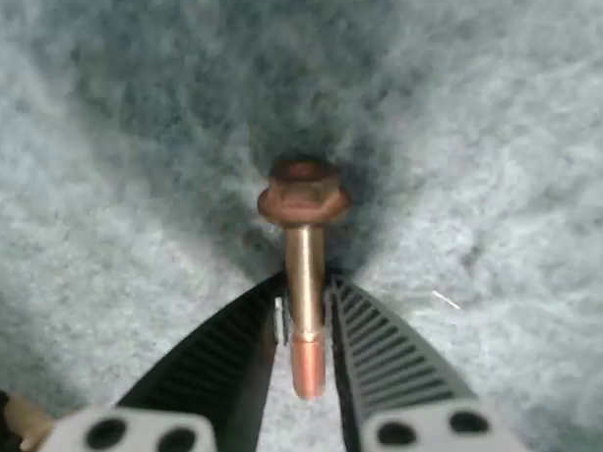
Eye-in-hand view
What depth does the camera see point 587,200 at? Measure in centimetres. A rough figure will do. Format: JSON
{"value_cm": 11}

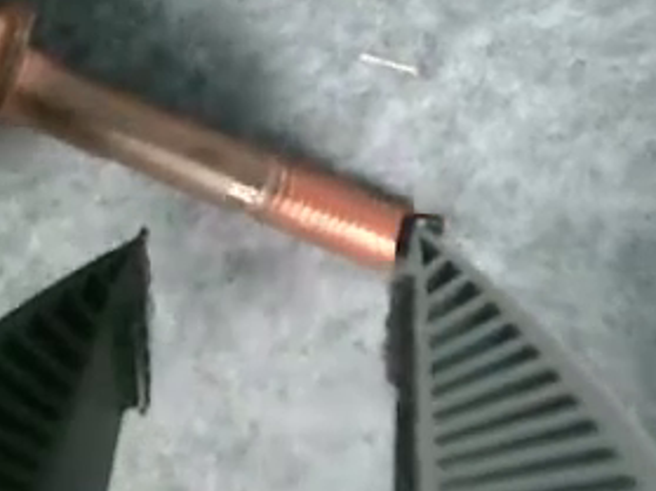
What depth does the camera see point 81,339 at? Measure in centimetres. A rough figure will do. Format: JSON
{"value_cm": 12}

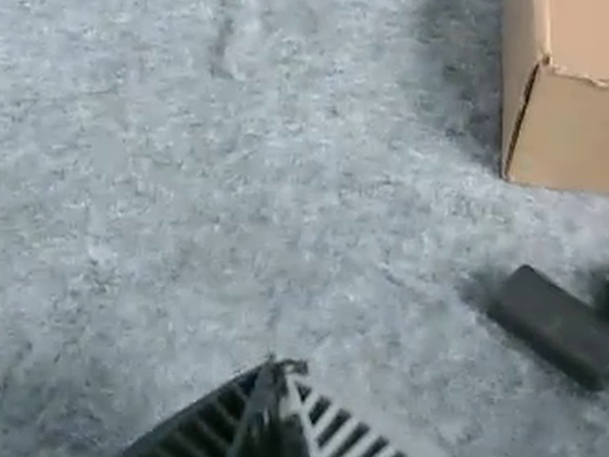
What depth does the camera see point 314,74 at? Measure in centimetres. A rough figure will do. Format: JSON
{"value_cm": 28}

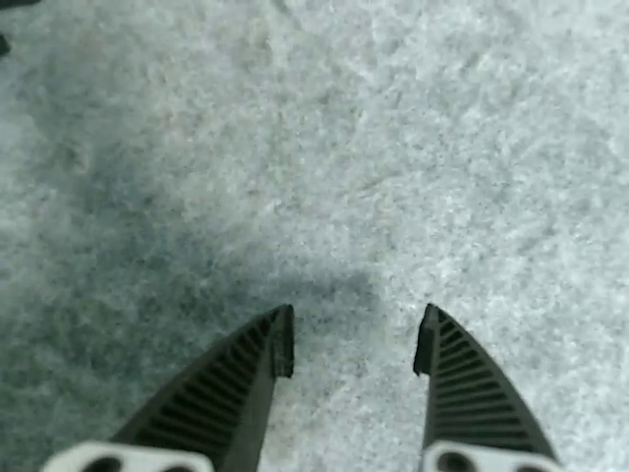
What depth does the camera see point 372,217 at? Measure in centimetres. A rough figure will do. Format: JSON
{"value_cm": 15}

